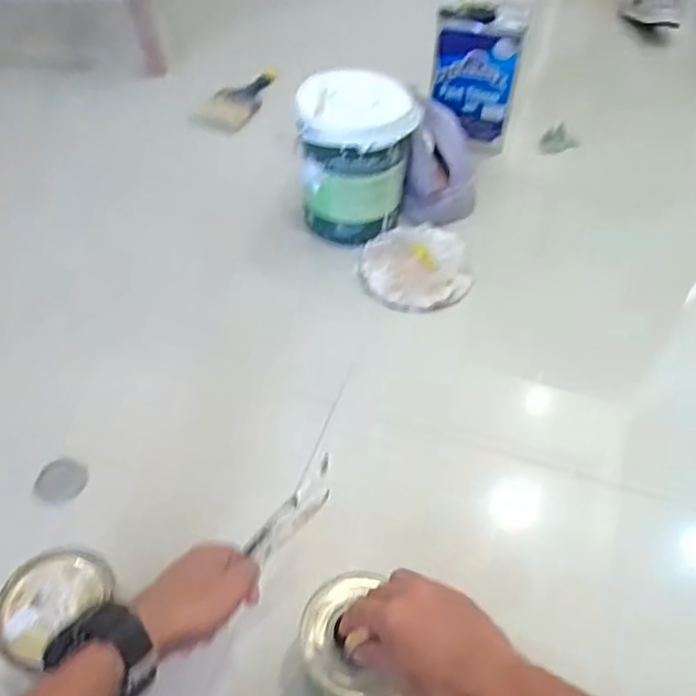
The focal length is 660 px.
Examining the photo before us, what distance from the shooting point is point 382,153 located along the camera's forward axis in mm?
969

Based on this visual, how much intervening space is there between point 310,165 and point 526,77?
5.871 ft

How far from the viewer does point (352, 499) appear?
0.782 metres

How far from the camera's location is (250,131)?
1.279m

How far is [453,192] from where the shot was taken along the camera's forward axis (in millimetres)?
1086

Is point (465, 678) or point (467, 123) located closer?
point (465, 678)

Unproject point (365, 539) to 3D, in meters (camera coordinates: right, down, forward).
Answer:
(0.020, 0.221, 0.760)

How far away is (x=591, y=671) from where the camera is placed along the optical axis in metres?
0.710

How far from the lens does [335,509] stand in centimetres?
77.3

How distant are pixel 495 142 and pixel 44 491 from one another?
965mm

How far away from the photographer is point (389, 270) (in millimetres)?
1036

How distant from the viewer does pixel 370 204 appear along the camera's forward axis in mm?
1005

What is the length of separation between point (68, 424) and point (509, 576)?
2.314ft

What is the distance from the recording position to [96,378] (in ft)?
3.732

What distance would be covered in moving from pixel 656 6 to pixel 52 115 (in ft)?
4.721

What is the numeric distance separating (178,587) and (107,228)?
1440 millimetres

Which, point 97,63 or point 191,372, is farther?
point 97,63

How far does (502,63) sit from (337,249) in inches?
17.60

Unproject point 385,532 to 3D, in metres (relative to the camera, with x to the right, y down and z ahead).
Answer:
(0.045, 0.216, 0.772)

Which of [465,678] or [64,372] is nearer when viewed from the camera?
[465,678]

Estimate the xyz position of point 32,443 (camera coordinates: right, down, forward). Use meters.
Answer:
(-0.476, 0.144, 0.993)

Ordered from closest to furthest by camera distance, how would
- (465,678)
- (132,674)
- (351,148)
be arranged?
(132,674), (465,678), (351,148)

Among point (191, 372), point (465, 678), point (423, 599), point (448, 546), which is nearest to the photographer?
point (465, 678)
